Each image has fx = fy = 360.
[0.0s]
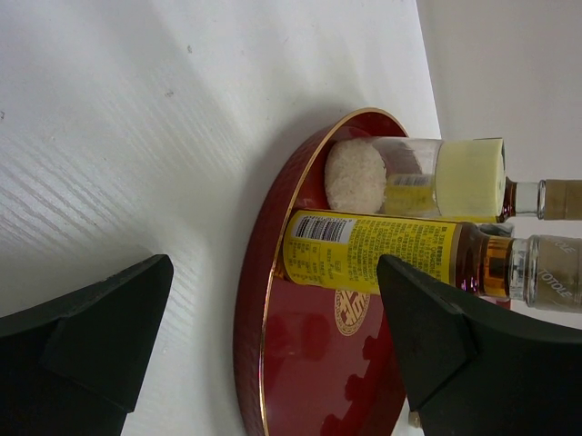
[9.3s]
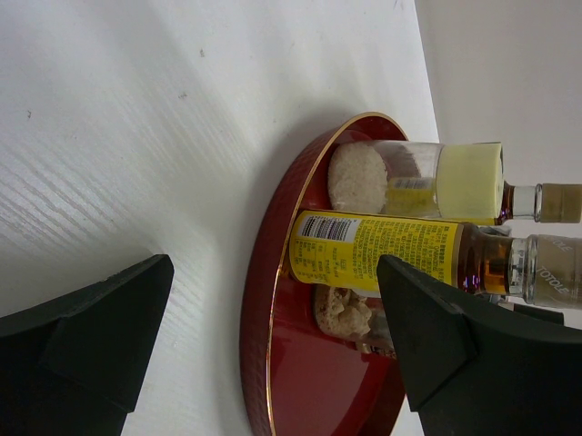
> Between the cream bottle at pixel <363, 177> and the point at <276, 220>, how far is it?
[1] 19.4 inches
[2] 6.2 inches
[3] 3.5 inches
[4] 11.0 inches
3
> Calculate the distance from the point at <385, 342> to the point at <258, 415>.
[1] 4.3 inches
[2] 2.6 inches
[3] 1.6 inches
1
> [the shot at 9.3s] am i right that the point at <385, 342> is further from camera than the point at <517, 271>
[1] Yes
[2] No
1
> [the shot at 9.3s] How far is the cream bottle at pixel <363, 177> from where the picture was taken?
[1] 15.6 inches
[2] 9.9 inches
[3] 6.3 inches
2
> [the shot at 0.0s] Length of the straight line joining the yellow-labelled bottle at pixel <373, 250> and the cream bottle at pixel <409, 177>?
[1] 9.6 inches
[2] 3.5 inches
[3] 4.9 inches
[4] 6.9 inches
2
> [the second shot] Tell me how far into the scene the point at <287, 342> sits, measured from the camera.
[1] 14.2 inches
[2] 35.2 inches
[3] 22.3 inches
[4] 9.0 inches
4
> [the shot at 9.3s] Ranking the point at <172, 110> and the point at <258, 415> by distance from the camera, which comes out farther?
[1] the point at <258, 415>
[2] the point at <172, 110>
1
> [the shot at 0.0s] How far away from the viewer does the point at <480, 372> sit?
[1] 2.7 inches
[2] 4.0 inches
1
